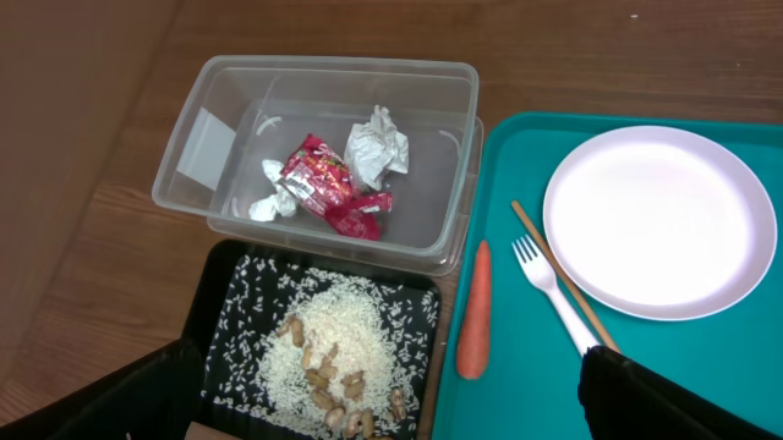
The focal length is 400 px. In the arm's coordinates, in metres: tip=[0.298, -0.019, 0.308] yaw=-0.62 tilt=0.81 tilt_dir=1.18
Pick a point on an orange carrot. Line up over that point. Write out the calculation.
Orange carrot: pixel (474, 336)
Spot straight below the gripper: (462, 359)
Gap right in the image: about 0.012 m
Gap up in the image: about 0.020 m
Image right, in the arm's axes = (cos(yaw), sin(yaw)) = (cos(-0.62), sin(-0.62)) = (0.814, -0.581)
Image up, in the arm's axes = (-sin(yaw), cos(yaw)) = (0.581, 0.814)
Move = gap right * image right + gap up * image up = 0.012 * (0.814, -0.581) + 0.020 * (0.581, 0.814) = (0.021, 0.009) m
New position = tip + move = (0.298, -0.019) + (0.021, 0.009) = (0.319, -0.010) m
Length of the move = sqrt(0.021^2 + 0.009^2) = 0.023 m
Lined up before moving (within 0.02 m)? 0.023 >= 0.02, so no
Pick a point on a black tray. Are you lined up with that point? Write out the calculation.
Black tray: pixel (224, 419)
Spot straight below the gripper: (462, 359)
Gap right in the image: about -0.255 m
Gap up in the image: about -0.065 m
Image right, in the arm's axes = (cos(yaw), sin(yaw)) = (cos(-0.62), sin(-0.62)) = (0.814, -0.581)
Image up, in the arm's axes = (-sin(yaw), cos(yaw)) = (0.581, 0.814)
Move = gap right * image right + gap up * image up = -0.255 * (0.814, -0.581) + (-0.065) * (0.581, 0.814) = (-0.245, 0.095) m
New position = tip + move = (0.298, -0.019) + (-0.245, 0.095) = (0.053, 0.076) m
Length of the move = sqrt((-0.245)^2 + 0.095^2) = 0.263 m
Lined up (within 0.02 m)? 0.263 >= 0.02, so no
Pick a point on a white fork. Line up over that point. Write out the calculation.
White fork: pixel (536, 268)
Spot straight below the gripper: (462, 359)
Gap right in the image: about 0.074 m
Gap up in the image: about 0.084 m
Image right, in the arm's axes = (cos(yaw), sin(yaw)) = (cos(-0.62), sin(-0.62)) = (0.814, -0.581)
Image up, in the arm's axes = (-sin(yaw), cos(yaw)) = (0.581, 0.814)
Move = gap right * image right + gap up * image up = 0.074 * (0.814, -0.581) + 0.084 * (0.581, 0.814) = (0.109, 0.025) m
New position = tip + move = (0.298, -0.019) + (0.109, 0.025) = (0.407, 0.006) m
Length of the move = sqrt(0.109^2 + 0.025^2) = 0.112 m
Lined up before moving (within 0.02 m)? 0.112 >= 0.02, so no
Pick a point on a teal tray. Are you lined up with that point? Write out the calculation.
Teal tray: pixel (716, 352)
Spot straight below the gripper: (462, 359)
Gap right in the image: about 0.213 m
Gap up in the image: about 0.007 m
Image right, in the arm's axes = (cos(yaw), sin(yaw)) = (cos(-0.62), sin(-0.62)) = (0.814, -0.581)
Image up, in the arm's axes = (-sin(yaw), cos(yaw)) = (0.581, 0.814)
Move = gap right * image right + gap up * image up = 0.213 * (0.814, -0.581) + 0.007 * (0.581, 0.814) = (0.177, -0.118) m
New position = tip + move = (0.298, -0.019) + (0.177, -0.118) = (0.475, -0.137) m
Length of the move = sqrt(0.177^2 + (-0.118)^2) = 0.213 m
Lined up (within 0.02 m)? 0.213 >= 0.02, so no
